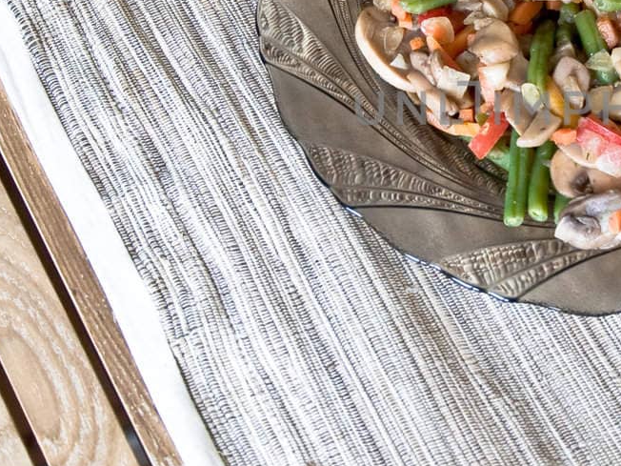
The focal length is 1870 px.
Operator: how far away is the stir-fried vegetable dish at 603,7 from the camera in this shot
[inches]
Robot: ~26.7 inches
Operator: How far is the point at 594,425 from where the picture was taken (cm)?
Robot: ~67.8 centimetres
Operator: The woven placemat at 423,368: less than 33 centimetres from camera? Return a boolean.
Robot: false
